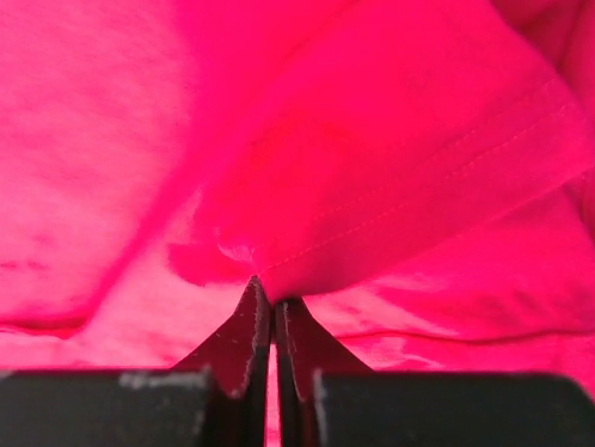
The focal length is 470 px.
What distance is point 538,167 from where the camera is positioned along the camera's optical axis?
0.117 metres

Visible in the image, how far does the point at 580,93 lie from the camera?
112 millimetres

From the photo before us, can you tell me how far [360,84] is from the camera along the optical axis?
4.72 inches

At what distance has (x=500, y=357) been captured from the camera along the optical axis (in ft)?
0.508

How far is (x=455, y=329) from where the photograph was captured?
156 mm

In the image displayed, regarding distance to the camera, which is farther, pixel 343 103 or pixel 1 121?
pixel 1 121

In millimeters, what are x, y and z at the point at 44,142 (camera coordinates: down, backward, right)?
(-31, -173, -96)

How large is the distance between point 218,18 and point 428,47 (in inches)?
2.21

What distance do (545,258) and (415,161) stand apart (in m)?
0.045

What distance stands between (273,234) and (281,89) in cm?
4.2

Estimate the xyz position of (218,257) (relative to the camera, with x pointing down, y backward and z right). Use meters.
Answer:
(0.012, -0.168, -0.029)

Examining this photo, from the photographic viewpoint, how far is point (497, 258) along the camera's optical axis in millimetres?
134

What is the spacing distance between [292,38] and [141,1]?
0.046 m

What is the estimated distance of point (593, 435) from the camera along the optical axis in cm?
3.3

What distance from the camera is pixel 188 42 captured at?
133 millimetres

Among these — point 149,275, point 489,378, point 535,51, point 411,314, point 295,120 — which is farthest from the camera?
point 149,275

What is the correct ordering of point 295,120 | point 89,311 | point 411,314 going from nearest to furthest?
point 295,120 < point 411,314 < point 89,311

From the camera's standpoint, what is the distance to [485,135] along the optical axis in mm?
118

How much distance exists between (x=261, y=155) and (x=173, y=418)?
4.46 inches

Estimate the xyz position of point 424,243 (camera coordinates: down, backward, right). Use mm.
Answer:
(6, -132, 35)

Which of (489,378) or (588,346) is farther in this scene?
(588,346)

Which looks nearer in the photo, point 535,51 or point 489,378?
point 489,378

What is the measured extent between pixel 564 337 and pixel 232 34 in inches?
5.21
